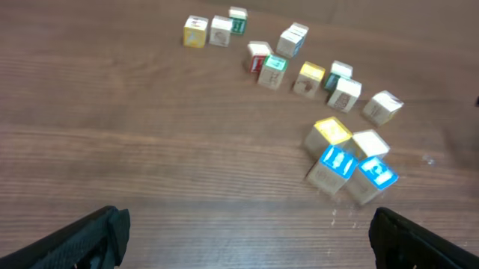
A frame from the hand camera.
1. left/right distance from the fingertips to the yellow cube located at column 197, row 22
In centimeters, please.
left: 6.5
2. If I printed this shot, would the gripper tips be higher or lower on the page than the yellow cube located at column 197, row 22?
lower
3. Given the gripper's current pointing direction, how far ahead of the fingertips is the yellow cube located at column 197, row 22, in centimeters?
32.4
